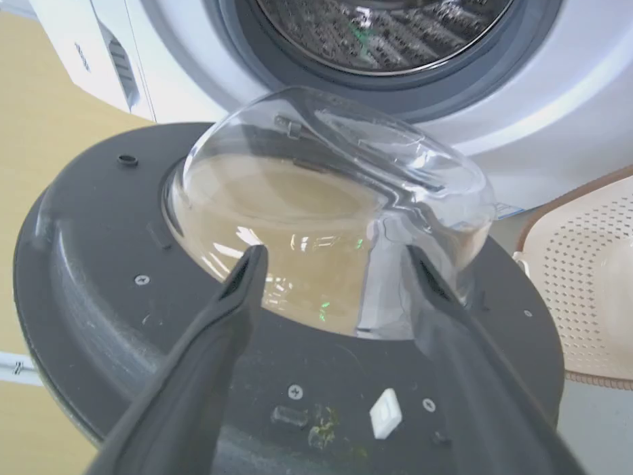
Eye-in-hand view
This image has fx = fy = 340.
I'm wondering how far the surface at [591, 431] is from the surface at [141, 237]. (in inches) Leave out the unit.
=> 25.6
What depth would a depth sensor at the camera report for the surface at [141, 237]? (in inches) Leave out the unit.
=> 8.3
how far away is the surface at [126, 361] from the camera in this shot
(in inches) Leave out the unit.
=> 6.4
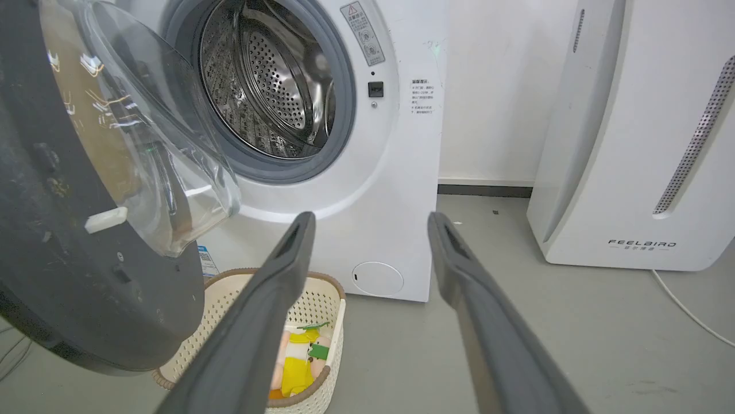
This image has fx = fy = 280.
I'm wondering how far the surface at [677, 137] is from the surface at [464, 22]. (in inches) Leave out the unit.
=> 21.3
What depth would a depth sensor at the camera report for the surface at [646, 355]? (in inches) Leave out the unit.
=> 20.1
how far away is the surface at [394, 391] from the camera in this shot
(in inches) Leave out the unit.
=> 19.9
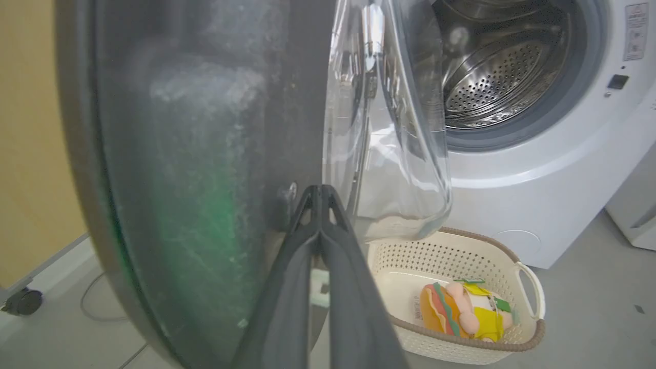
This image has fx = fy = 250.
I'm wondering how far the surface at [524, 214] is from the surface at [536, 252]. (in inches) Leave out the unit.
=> 5.3
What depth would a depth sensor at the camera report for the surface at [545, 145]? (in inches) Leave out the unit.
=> 18.1
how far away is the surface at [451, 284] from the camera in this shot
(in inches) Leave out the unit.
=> 20.0
